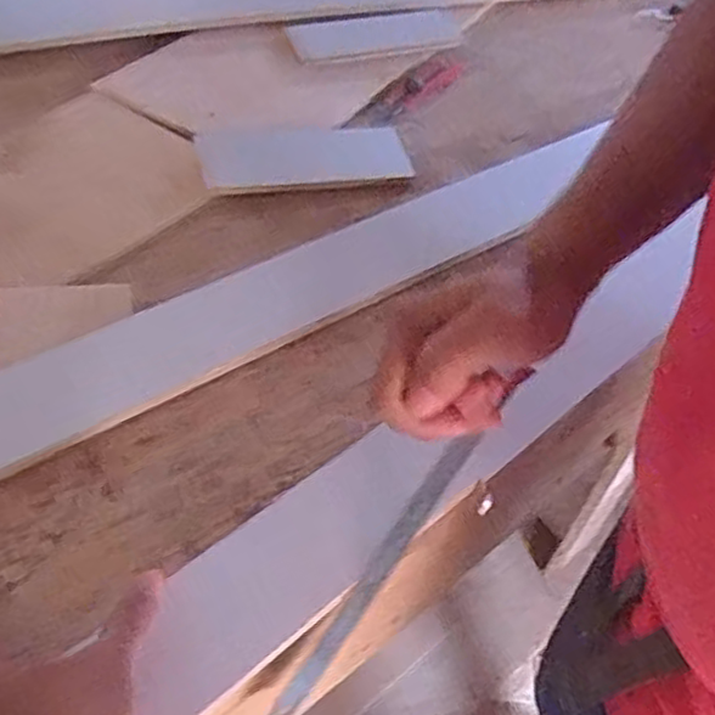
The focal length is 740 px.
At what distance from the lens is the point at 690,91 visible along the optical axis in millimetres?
390

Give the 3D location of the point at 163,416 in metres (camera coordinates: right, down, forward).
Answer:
(-0.145, 0.044, 0.553)

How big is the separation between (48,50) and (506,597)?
1.064 meters

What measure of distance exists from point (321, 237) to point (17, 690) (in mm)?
416

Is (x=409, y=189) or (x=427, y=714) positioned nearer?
(x=409, y=189)

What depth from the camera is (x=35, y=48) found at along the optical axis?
856 mm

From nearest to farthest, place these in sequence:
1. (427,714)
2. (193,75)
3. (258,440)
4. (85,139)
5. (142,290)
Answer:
(258,440) < (142,290) < (85,139) < (193,75) < (427,714)

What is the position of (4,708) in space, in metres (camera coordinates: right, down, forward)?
(-0.191, 0.190, 0.399)

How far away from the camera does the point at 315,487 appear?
50.2 cm

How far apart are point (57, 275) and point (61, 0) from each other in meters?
0.669

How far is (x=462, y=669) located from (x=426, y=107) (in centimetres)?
87.0

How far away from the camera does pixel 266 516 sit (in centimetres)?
48.8

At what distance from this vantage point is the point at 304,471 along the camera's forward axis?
0.533 meters

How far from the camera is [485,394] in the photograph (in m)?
0.382

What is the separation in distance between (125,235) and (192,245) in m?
0.060

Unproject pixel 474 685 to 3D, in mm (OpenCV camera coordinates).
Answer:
(188, 524, 1180)

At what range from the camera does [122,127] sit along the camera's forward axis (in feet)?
2.495

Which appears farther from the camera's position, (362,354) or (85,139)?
(85,139)

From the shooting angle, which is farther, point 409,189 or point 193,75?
point 193,75

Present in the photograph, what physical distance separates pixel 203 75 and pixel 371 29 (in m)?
0.234

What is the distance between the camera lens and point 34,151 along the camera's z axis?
28.74 inches

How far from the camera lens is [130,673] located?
409 millimetres

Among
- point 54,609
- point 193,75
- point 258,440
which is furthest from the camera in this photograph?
point 193,75
